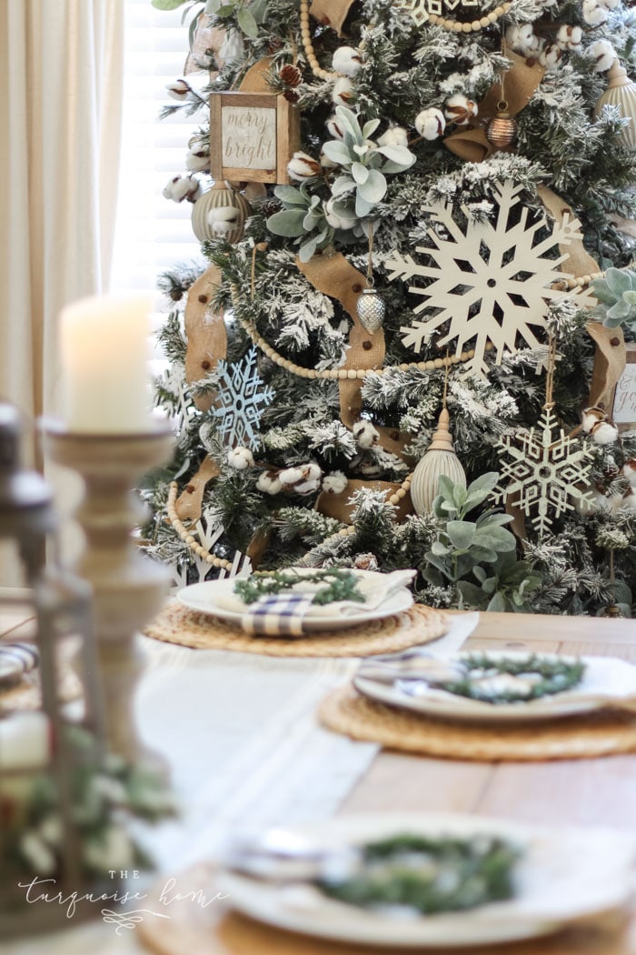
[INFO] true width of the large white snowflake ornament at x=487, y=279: 28 centimeters
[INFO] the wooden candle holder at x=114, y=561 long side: 28 centimeters
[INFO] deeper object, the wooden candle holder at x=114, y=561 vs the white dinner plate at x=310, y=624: the white dinner plate
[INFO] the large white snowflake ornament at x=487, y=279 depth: 264 centimeters
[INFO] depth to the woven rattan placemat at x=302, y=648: 181 centimeters
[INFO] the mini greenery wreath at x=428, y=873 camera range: 125 centimeters
